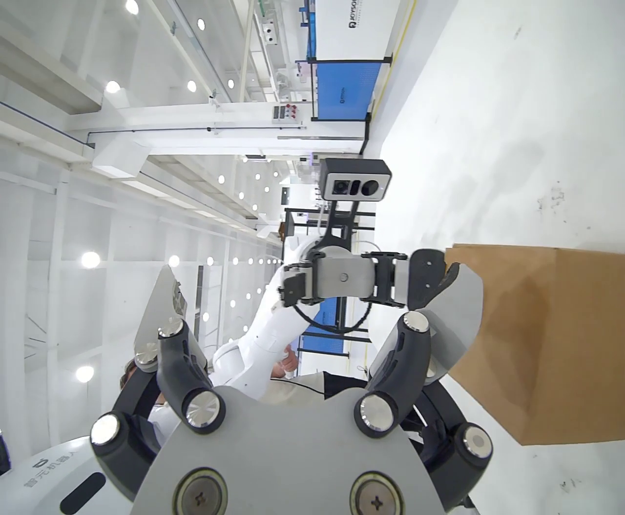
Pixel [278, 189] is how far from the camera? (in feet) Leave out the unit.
18.8
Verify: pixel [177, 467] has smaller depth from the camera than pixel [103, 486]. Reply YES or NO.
YES
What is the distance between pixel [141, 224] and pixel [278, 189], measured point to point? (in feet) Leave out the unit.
9.7
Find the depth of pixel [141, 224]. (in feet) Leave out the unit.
13.2
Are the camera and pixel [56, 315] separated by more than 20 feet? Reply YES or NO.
NO
